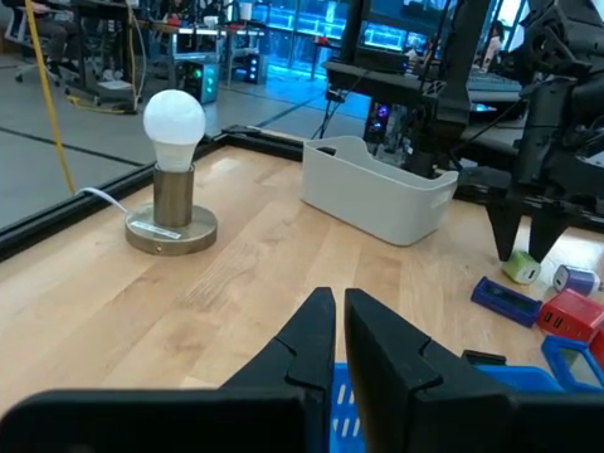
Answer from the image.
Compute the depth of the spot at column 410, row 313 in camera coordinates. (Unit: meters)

0.392 m

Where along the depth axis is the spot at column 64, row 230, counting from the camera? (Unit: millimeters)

420 mm

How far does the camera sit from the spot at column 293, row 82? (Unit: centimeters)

428.6 cm

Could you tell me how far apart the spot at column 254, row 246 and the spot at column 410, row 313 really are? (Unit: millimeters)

184 mm

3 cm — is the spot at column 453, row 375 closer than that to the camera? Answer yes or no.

no

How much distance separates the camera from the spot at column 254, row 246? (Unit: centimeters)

46.2 cm

